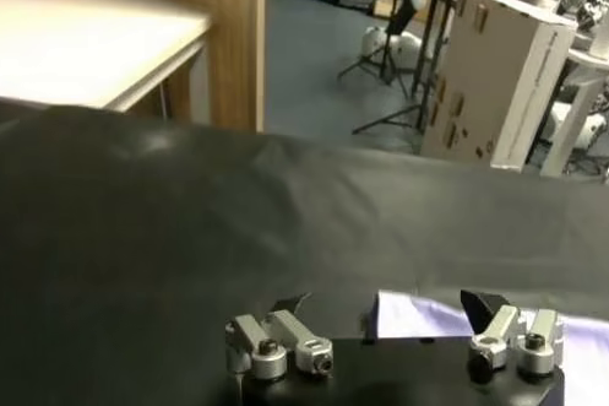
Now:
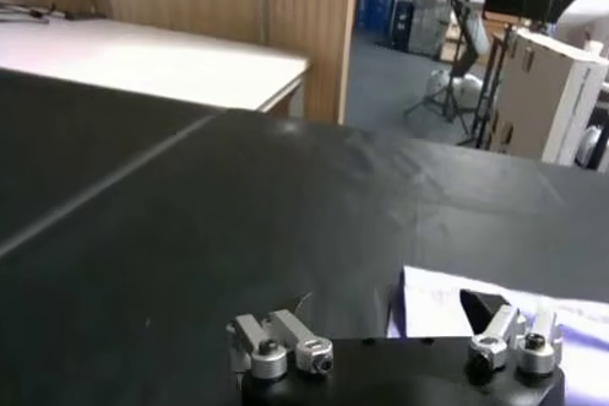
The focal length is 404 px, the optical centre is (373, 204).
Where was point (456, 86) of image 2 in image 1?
[393, 45]
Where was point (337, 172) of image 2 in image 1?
[237, 238]
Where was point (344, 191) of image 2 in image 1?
[249, 289]
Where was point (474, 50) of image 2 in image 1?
[411, 5]
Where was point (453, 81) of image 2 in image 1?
[391, 39]
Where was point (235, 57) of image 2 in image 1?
[96, 12]
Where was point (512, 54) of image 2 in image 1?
[461, 11]
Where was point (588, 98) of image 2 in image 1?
[553, 68]
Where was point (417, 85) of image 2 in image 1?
[350, 43]
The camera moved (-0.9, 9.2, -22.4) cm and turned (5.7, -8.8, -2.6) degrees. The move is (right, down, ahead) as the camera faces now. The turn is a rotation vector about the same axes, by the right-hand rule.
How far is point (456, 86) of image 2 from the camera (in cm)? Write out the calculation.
Same point in image 1: (393, 45)
Lens distortion: small
Corrected for the turn = (393, 45) rotated by (-5.7, 8.8, 2.6) degrees = (461, 90)
Parallax in x = 461 − 456 = 5 px, too small to triangulate
Depth by eye ≈ 367.5 cm
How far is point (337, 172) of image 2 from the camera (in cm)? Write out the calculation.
Same point in image 1: (237, 238)
Lens distortion: small
Corrected for the turn = (237, 238) rotated by (-5.7, 8.8, 2.6) degrees = (300, 272)
Parallax in y = 272 − 172 = 100 px
Pixels from centre = 272 − 204 = 68 px
Depth = (focal length × move down − pixels from centre × move ahead) ÷ parallax = (404 × 9.2 − 68 × (-22.4)) ÷ 100 = (3716.8 − (-1523.2)) ÷ 100 = 5240 ÷ 100 = 52.4 cm
